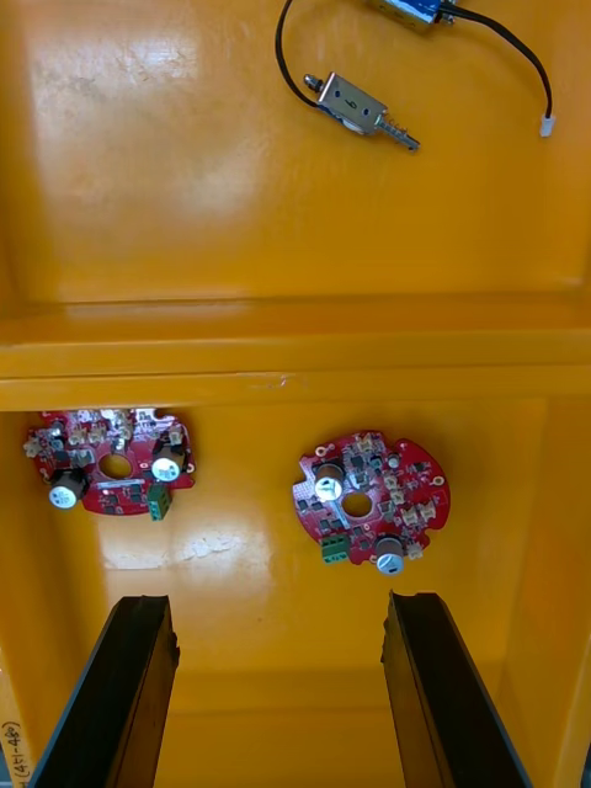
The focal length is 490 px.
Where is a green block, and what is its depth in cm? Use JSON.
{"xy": [331, 548], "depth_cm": 29.5}
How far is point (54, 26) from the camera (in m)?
0.215
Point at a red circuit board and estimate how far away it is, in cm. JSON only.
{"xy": [405, 490], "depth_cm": 28.0}
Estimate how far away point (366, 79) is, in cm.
22.3
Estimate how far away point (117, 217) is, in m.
0.243
